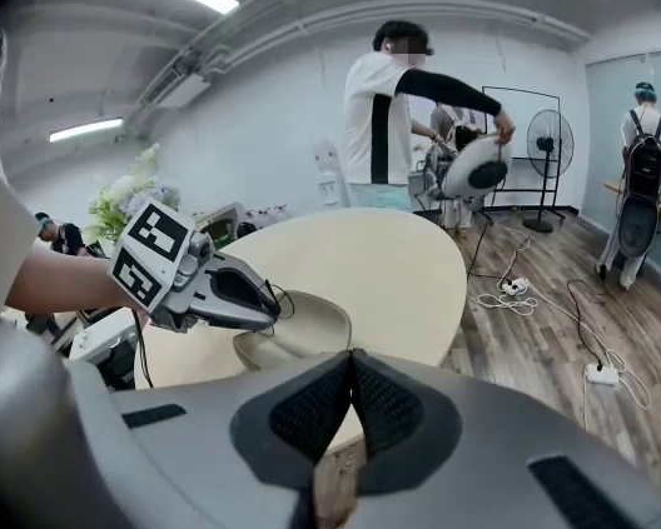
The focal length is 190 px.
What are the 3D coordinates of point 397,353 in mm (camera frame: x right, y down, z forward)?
(92, 127, 243)

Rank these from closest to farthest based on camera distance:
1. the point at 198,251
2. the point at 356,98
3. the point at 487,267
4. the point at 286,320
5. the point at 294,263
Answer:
the point at 198,251, the point at 286,320, the point at 294,263, the point at 356,98, the point at 487,267

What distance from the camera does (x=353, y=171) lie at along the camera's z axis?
87.7 cm

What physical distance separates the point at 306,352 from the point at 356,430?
0.12 metres

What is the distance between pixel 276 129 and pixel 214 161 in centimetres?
134.7

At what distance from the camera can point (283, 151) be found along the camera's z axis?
2481 mm

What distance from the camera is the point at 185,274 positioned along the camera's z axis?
18.4 centimetres

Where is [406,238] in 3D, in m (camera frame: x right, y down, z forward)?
(0.222, -0.077, 0.524)

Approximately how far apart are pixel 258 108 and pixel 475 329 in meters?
3.54

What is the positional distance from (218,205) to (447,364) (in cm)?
404.4

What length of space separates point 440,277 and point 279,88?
3080mm

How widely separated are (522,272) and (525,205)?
5.902ft

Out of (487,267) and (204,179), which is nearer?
(487,267)

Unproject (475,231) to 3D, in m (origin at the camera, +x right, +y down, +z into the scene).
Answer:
(1.668, -0.373, 1.799)

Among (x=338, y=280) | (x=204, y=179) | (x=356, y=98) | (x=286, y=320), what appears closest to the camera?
(x=286, y=320)

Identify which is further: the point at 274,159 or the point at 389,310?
the point at 274,159

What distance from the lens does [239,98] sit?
2163 mm

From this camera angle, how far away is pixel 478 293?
113.9 centimetres

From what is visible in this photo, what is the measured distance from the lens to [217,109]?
2320mm

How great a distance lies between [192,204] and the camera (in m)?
3.49

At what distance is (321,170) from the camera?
2.40 metres

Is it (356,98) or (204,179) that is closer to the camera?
(356,98)

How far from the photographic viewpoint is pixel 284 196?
9.399ft
